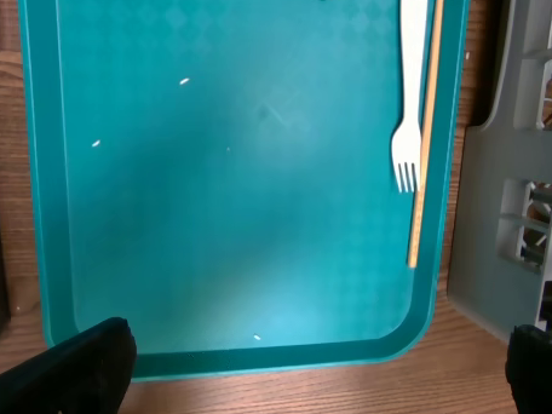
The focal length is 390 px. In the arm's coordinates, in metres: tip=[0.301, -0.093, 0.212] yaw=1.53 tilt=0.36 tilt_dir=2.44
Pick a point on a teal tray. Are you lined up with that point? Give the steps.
Teal tray: at (222, 210)
Going straight down, the gripper lands at: (256, 197)
Error right in the image ≈ -0.027 m
Error up in the image ≈ -0.010 m
Image right, in the arm's axes = (cos(yaw), sin(yaw)) = (cos(1.53), sin(1.53)) = (0.041, 0.999)
Image up, in the arm's axes = (-sin(yaw), cos(yaw)) = (-0.999, 0.041)
Move = error right × image right + error up × image up = -0.027 × (0.041, 0.999) + (-0.010) × (-0.999, 0.041) = (0.009, -0.027) m
New position = tip + move = (0.301, -0.093) + (0.009, -0.027) = (0.310, -0.120) m
Length of the move = √(0.009² + (-0.027)²) = 0.028 m
Lined up (within 0.02 m)? 0.028 ≥ 0.02, so no
